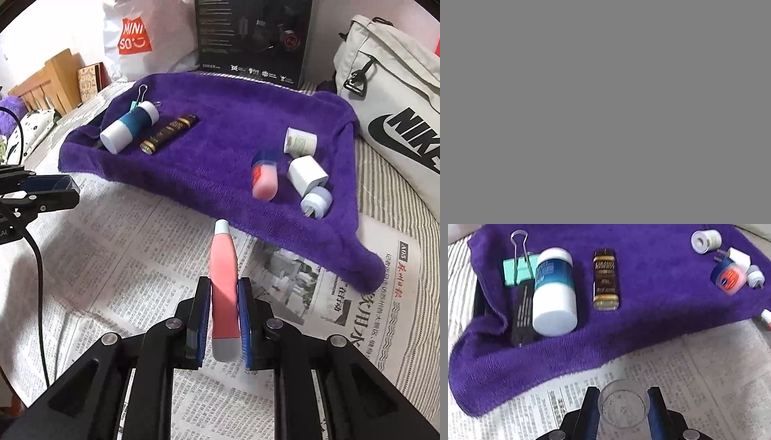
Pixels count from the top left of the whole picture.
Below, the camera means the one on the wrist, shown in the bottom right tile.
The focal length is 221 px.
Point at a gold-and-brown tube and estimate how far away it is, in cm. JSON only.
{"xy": [605, 280], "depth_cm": 20.4}
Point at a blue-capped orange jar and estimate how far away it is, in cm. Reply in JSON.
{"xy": [728, 276], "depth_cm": 21.1}
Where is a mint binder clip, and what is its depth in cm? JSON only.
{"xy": [519, 264], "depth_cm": 19.7}
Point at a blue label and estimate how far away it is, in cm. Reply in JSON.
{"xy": [554, 272], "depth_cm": 17.0}
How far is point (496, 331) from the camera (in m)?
0.15
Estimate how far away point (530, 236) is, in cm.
24.0
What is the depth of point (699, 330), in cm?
19.8
